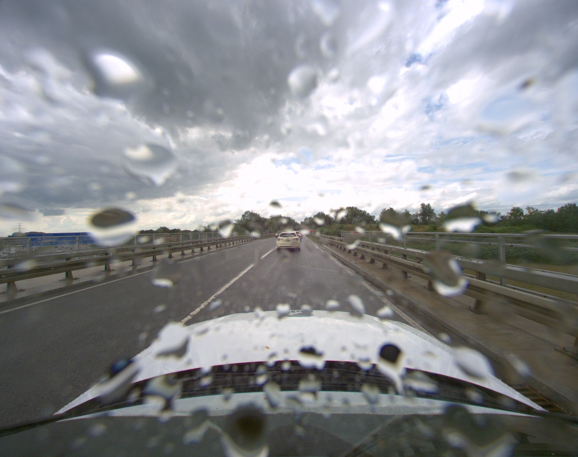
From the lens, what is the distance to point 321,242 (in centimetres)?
2540

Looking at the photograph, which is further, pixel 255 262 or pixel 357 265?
pixel 255 262

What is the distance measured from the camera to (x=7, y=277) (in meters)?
5.19

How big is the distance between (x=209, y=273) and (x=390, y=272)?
20.1ft

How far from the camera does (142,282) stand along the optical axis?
660 cm

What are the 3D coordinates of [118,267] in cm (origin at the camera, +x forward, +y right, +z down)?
(910, -699, 157)

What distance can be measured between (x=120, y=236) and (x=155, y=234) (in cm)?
328

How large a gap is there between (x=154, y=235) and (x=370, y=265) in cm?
1490

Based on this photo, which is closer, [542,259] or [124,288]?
[124,288]

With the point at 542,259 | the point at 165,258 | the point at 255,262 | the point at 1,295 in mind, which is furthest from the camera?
the point at 542,259

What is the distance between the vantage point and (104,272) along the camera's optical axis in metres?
7.92

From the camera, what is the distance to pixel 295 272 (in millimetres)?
7670

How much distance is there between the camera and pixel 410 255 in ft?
19.2

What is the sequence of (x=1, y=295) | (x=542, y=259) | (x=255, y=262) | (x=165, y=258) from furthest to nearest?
1. (x=542, y=259)
2. (x=165, y=258)
3. (x=255, y=262)
4. (x=1, y=295)

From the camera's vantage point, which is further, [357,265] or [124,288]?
[357,265]

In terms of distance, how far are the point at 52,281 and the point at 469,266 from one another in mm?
10580

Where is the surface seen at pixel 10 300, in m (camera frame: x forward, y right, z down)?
(4.90, -6.11, 1.56)

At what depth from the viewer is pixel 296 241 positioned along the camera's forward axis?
15377 millimetres

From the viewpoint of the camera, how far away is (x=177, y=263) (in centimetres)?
1057

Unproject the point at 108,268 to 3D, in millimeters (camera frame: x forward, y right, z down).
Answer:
(8273, -6735, 1480)

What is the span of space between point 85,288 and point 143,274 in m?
1.80

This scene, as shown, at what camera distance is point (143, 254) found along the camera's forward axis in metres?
9.80

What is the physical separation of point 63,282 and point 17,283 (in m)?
1.11
